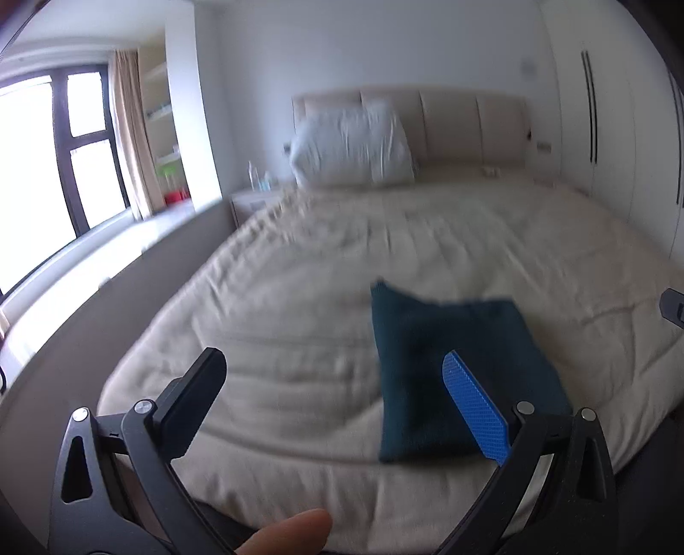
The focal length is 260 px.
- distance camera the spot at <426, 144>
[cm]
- 185.8 centimeters.
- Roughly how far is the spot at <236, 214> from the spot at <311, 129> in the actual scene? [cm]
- 112.7 centimeters.
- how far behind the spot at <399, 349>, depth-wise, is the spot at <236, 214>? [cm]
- 171.0 centimeters.
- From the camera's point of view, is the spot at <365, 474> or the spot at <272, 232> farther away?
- The spot at <272, 232>.
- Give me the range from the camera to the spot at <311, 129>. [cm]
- 129.0 centimeters.
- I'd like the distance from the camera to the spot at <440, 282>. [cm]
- 58.3 centimeters.
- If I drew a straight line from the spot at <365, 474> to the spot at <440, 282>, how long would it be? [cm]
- 44.9 centimeters.
